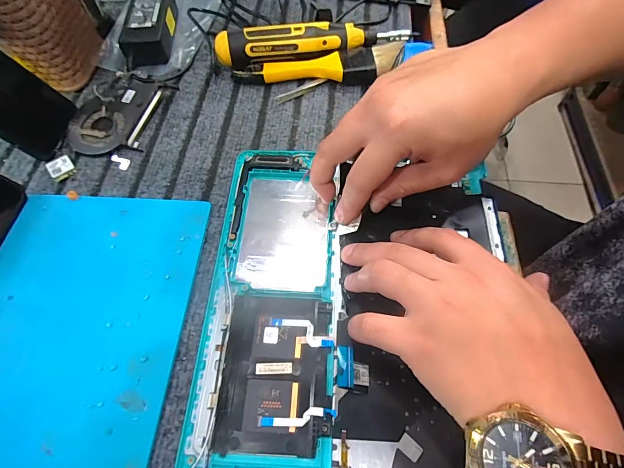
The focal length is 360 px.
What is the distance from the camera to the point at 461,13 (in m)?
0.887

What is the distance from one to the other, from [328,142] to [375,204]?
6.0 centimetres

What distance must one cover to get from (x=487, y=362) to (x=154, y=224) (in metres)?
0.274

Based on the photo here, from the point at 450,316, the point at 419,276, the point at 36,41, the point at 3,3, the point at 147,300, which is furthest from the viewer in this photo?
the point at 36,41

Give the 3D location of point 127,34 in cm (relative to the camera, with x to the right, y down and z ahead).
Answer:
(-20.5, -22.2, 40.7)

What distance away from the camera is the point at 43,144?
1.172 ft

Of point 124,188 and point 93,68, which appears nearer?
point 124,188

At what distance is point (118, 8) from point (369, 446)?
58.6 centimetres

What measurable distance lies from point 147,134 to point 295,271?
0.220 metres

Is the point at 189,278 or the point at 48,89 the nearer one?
the point at 189,278

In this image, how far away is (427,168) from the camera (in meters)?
0.261

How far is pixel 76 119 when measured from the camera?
14.62 inches

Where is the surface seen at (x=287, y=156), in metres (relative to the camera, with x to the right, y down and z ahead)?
(-0.023, -0.073, 0.344)

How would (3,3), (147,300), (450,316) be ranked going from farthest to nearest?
(3,3) → (147,300) → (450,316)

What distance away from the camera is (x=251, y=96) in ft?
1.303

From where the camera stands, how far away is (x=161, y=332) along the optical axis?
0.271 m

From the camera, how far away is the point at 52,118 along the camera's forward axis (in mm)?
369

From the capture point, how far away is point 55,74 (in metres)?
0.389

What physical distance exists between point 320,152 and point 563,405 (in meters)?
0.216

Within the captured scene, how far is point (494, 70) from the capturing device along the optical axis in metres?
0.237

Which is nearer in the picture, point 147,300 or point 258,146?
point 147,300

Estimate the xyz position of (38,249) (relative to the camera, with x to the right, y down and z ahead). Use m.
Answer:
(-0.231, 0.013, 0.308)

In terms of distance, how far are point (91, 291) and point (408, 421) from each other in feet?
0.842
